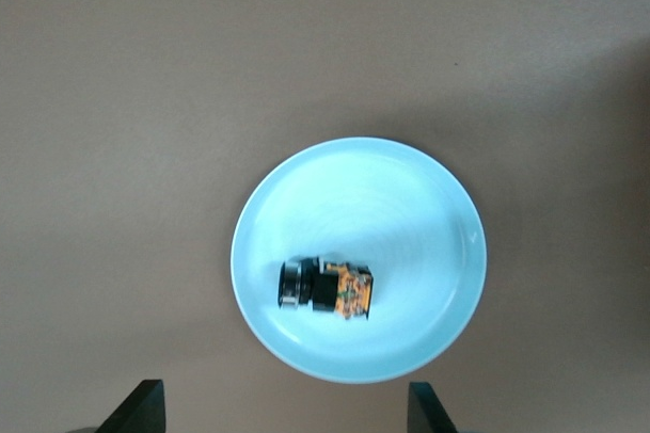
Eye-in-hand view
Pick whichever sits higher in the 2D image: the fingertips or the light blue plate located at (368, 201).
the light blue plate located at (368, 201)
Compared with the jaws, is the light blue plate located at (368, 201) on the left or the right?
right
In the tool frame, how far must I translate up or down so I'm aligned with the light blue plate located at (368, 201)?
up by 3.3 in
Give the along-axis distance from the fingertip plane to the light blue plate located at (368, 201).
5.8 in
